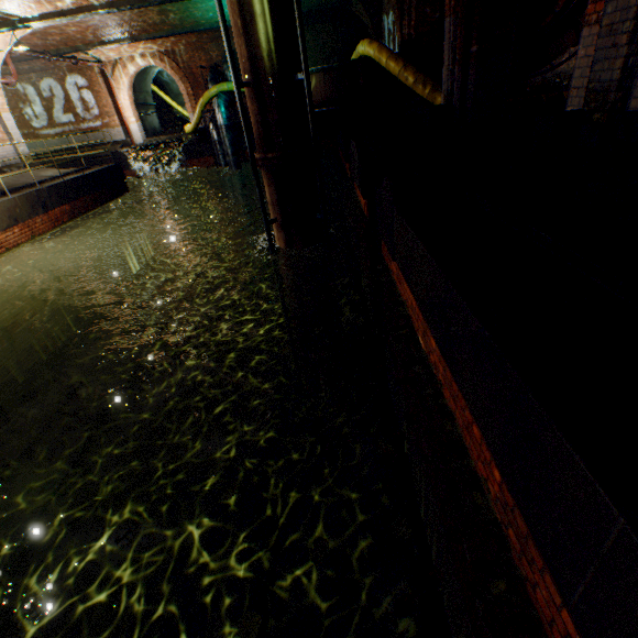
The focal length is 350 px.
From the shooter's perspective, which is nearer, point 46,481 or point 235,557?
point 235,557

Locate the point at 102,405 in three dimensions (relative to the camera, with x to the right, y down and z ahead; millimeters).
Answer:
(-5956, 2384, 9701)

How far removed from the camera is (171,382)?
1061 cm

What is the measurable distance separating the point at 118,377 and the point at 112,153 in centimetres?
1512

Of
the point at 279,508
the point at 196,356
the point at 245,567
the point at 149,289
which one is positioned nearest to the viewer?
the point at 245,567

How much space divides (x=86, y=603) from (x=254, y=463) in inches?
136

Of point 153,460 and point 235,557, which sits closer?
point 235,557

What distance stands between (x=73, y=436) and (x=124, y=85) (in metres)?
20.1

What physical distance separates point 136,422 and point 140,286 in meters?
7.89

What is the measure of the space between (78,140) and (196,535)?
24224mm

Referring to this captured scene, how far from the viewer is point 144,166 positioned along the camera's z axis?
2001 cm

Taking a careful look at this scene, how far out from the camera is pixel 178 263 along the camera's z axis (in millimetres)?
17818

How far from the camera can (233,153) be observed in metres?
17.1

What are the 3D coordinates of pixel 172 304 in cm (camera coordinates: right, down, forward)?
(-605, -61, 1453)

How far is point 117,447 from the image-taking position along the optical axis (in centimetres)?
861

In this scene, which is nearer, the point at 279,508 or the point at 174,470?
the point at 279,508

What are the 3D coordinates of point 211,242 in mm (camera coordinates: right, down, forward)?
(-6293, -4482, 20738)

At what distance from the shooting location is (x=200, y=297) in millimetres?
15160

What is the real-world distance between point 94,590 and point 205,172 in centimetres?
1950

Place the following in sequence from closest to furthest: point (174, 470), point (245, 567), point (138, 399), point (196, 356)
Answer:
point (245, 567)
point (174, 470)
point (138, 399)
point (196, 356)

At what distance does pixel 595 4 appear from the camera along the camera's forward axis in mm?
3676

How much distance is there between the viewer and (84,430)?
8.95 meters

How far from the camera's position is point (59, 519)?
278 inches
